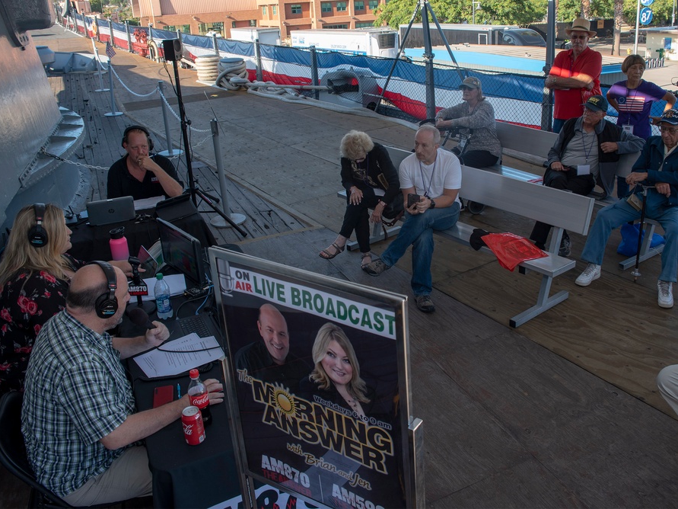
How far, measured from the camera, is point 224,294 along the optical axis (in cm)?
199

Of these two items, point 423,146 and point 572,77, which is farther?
point 572,77

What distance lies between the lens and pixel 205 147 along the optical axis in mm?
10482

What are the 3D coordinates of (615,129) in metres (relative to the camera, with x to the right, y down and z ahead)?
(2.72, -1.23, 5.62)

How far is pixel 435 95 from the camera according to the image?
39.5 feet

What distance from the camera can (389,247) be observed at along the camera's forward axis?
17.4ft

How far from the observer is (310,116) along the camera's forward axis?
12.4 meters

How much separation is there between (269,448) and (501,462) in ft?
5.69

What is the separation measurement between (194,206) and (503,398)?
2994 mm

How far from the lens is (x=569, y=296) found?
16.4 ft

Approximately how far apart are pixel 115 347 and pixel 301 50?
14517 millimetres

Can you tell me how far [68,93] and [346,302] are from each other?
19049mm

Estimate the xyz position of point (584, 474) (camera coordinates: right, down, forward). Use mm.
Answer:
(1354, 1209, 3146)

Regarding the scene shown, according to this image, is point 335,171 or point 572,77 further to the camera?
point 335,171

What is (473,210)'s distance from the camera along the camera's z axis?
22.0 ft

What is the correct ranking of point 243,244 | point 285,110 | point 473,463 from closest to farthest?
point 473,463 → point 243,244 → point 285,110

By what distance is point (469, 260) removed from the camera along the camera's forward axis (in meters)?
5.81

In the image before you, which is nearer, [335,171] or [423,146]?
[423,146]

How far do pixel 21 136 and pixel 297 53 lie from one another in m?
11.3

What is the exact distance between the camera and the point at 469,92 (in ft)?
22.6

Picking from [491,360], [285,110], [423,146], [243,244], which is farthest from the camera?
[285,110]

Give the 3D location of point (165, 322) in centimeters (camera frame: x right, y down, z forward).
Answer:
(-103, 41, 345)

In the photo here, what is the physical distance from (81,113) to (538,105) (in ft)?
36.1
